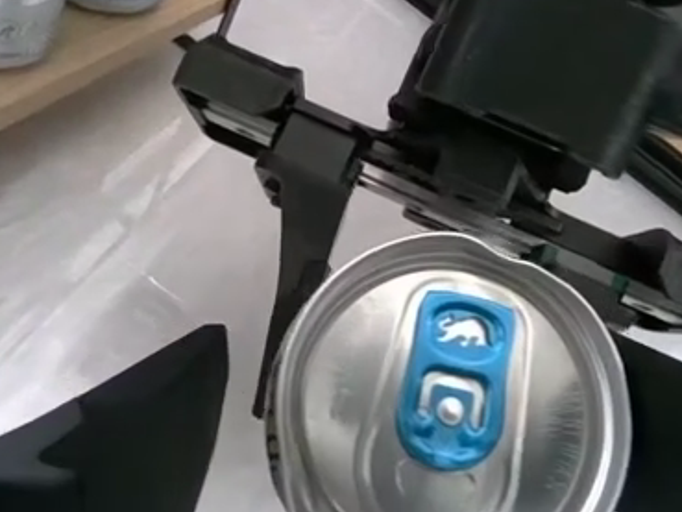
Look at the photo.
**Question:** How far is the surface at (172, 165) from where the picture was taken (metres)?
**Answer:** 0.28 metres.

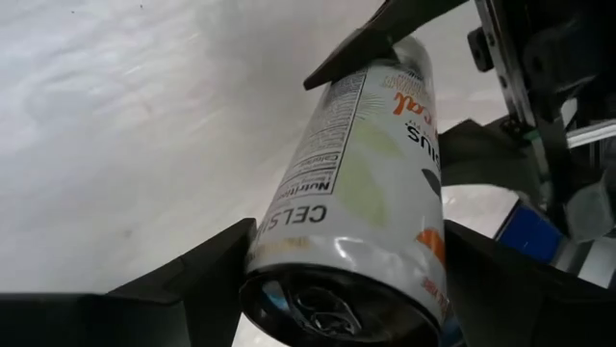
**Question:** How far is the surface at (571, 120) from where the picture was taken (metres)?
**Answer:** 0.53 metres.

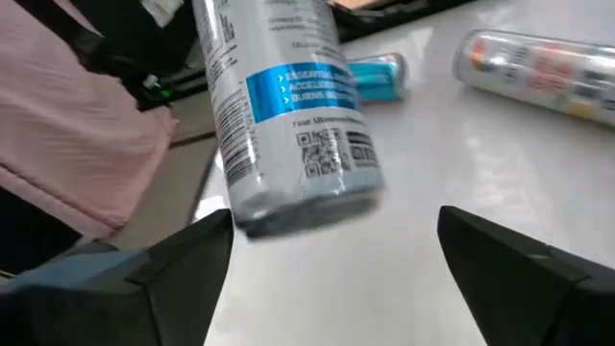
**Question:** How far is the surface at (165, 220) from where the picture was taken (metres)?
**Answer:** 1.77 metres.

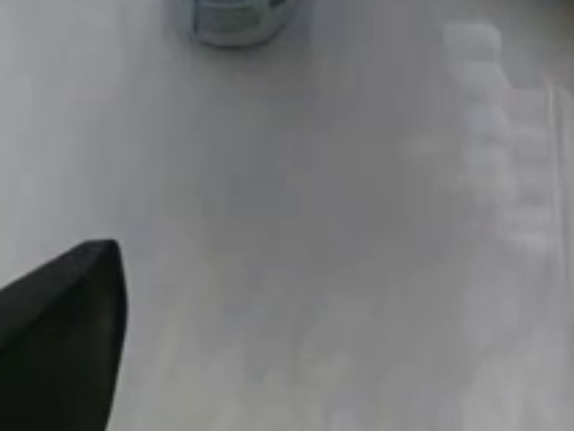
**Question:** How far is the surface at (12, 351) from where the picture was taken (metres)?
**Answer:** 0.08 metres.

